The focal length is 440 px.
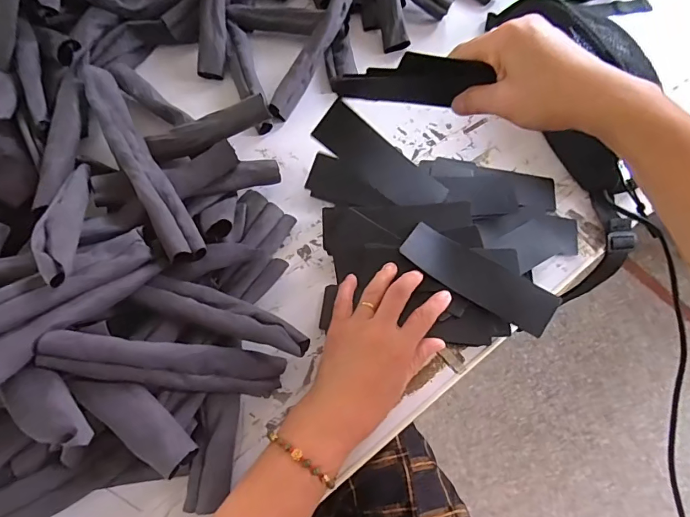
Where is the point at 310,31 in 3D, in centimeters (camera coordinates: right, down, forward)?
(-4.5, -29.1, 56.8)

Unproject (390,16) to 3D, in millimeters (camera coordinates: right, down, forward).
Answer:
(58, -312, 571)

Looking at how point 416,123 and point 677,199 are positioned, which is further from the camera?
point 416,123

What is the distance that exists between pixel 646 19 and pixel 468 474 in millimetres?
973

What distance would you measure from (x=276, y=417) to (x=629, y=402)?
1.08m

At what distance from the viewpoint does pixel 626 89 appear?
11.22 inches

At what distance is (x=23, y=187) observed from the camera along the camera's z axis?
18.38 inches

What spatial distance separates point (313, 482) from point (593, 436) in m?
1.04

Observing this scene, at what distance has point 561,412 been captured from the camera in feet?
3.62

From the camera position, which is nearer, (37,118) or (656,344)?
(37,118)

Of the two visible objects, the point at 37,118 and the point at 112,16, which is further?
the point at 112,16

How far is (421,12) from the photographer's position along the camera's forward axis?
605mm

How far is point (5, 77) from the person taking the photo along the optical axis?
496 mm

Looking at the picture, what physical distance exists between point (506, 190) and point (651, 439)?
97.0 centimetres

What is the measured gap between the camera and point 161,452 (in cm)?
31.1

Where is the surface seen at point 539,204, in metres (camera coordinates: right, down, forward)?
(0.207, -0.058, 0.470)

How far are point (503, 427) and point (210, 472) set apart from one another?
939 millimetres

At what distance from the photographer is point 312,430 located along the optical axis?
330mm

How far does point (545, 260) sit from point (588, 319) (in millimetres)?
956

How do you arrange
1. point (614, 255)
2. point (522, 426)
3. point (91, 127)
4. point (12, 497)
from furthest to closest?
point (522, 426)
point (91, 127)
point (614, 255)
point (12, 497)

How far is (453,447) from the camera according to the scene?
1.08 metres

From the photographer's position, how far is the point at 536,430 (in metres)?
1.08

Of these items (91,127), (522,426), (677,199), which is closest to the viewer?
(677,199)
